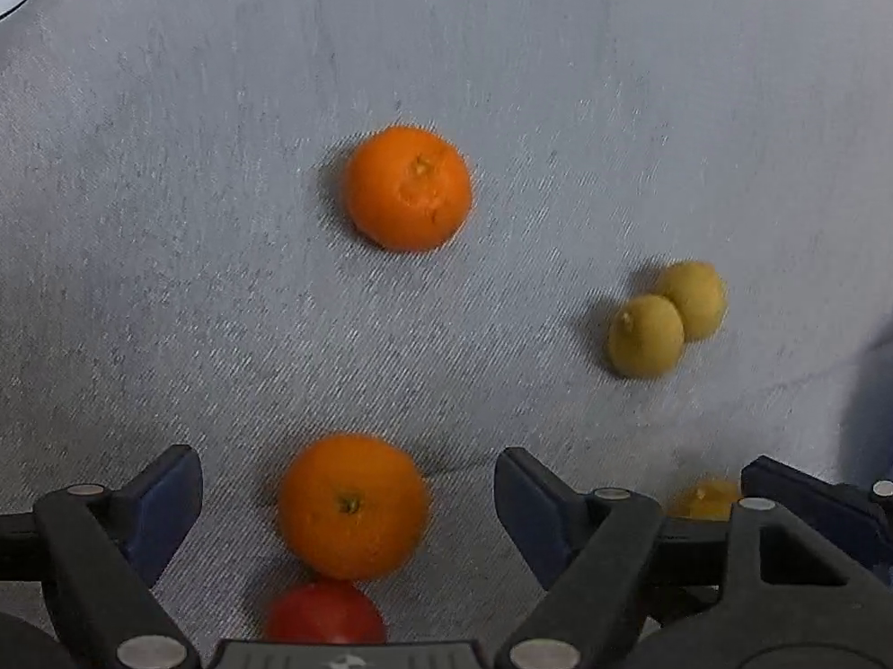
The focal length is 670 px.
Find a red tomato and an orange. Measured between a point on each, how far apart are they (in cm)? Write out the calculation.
Red tomato: pixel (322, 611), depth: about 14.9 cm
Orange: pixel (352, 493), depth: about 15.5 cm
Gap across the image: about 3.0 cm
Depth gap = 15.5 - 14.9 = 0.6 cm
Total distance = sqrt(gap across the image^2 + depth gap^2) = sqrt(3.0^2 + 0.6^2) = 3.1 cm
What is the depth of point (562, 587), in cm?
7.3
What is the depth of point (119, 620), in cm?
6.5
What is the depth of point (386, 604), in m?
0.174
